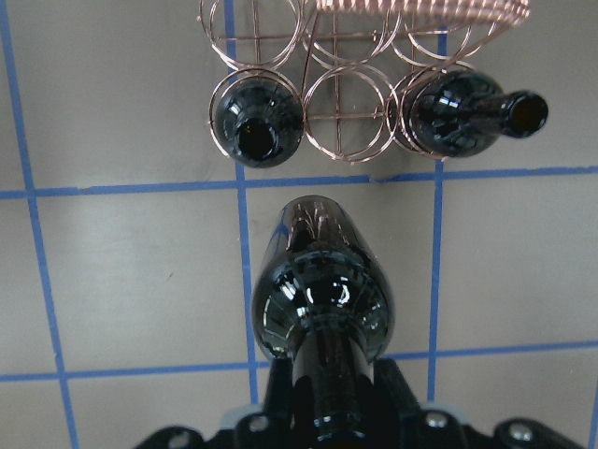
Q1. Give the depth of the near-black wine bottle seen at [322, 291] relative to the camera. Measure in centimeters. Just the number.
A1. 19.2

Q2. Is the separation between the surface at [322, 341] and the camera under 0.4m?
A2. Yes.

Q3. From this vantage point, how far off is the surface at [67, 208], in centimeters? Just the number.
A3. 51.0

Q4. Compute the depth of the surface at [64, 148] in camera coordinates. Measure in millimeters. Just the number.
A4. 495

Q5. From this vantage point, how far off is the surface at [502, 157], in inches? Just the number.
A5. 20.5

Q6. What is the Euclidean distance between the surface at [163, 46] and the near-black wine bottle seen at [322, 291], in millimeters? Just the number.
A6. 396

